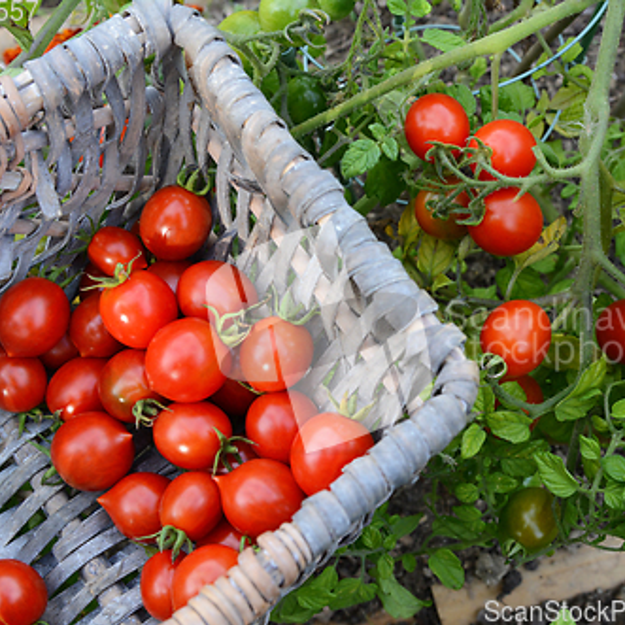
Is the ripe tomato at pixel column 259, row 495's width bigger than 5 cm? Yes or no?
no

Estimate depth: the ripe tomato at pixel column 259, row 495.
around 40.0 cm

